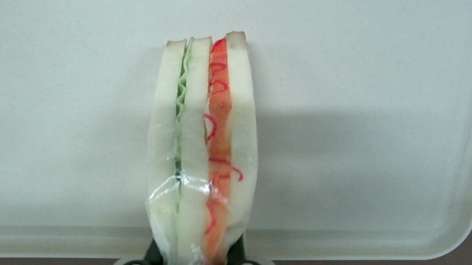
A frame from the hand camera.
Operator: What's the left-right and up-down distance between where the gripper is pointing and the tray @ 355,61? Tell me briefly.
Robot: Go 9.1 centimeters right and 9.3 centimeters up.
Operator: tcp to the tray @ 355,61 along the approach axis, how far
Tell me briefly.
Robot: Around 4.6 centimeters to go.
